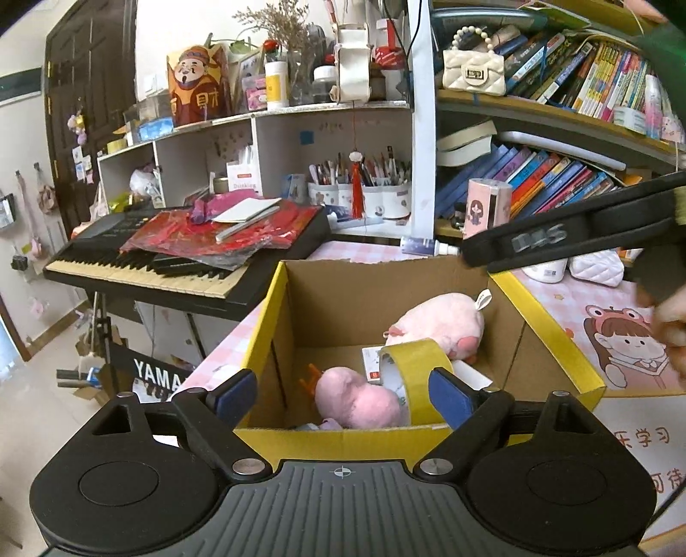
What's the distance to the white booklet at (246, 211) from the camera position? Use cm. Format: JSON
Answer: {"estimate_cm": 67.1}
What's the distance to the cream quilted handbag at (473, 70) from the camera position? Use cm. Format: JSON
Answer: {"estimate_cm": 44.9}
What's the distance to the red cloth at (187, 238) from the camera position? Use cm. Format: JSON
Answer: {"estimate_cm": 59.3}
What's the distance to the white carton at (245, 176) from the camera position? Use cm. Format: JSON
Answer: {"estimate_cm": 80.3}
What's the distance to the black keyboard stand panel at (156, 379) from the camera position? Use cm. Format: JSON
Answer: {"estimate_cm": 91.6}
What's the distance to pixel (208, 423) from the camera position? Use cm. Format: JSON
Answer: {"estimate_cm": 7.5}
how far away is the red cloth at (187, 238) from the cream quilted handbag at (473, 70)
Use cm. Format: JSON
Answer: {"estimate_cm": 65.3}
